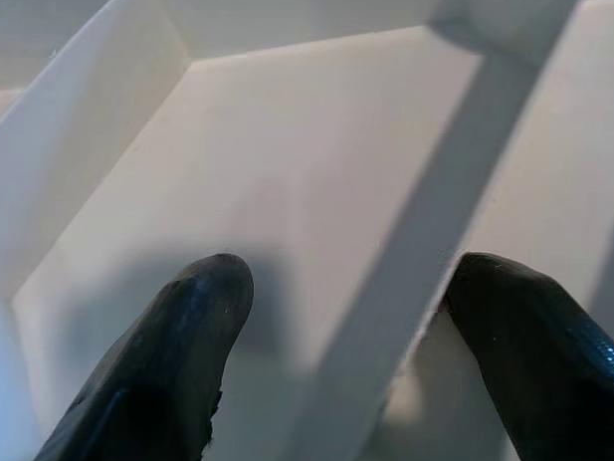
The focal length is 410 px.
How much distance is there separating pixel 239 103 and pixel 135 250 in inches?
2.83

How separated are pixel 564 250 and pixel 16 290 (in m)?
0.193

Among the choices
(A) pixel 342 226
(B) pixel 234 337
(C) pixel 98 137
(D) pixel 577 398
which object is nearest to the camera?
(D) pixel 577 398

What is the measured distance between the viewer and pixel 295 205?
131 mm

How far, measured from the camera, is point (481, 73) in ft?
0.422

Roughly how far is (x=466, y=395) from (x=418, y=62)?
0.109 m

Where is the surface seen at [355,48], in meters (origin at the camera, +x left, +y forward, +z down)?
(-0.019, 0.154, -0.070)

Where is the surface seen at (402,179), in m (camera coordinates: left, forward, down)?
(-0.029, 0.122, -0.015)

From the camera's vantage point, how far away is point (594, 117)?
0.363ft

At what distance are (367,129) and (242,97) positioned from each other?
0.062 metres

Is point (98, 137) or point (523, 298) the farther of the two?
point (98, 137)

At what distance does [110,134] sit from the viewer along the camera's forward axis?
17.5 centimetres

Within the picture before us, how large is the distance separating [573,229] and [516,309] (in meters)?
0.043

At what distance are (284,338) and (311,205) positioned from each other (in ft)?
0.141

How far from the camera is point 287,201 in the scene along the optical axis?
0.132 meters

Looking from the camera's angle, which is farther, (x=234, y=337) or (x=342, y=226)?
(x=342, y=226)

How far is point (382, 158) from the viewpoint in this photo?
0.420 ft

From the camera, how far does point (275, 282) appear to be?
0.122m

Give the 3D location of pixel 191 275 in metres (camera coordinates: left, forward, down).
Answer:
(0.023, 0.080, 0.009)

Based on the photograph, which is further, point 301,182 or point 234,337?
point 301,182

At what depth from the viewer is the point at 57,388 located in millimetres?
126

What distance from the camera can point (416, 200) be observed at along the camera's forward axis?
118mm

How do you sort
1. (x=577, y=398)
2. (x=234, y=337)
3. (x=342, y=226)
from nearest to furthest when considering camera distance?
(x=577, y=398)
(x=234, y=337)
(x=342, y=226)
